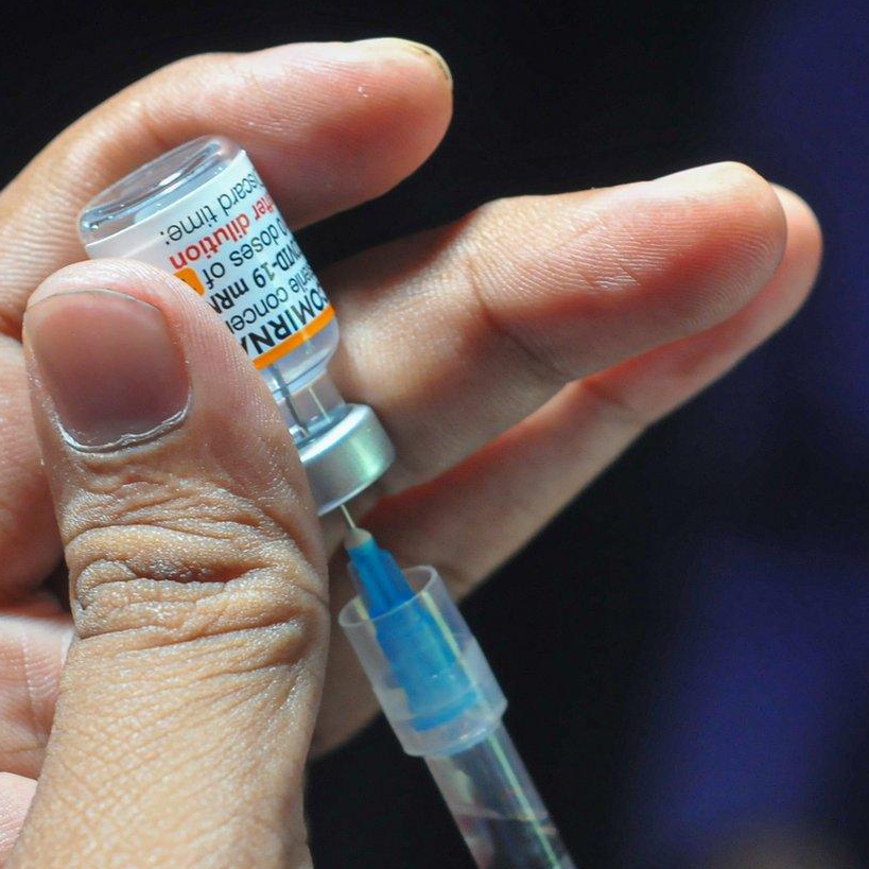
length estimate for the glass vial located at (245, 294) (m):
0.03
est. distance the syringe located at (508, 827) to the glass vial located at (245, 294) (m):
0.05
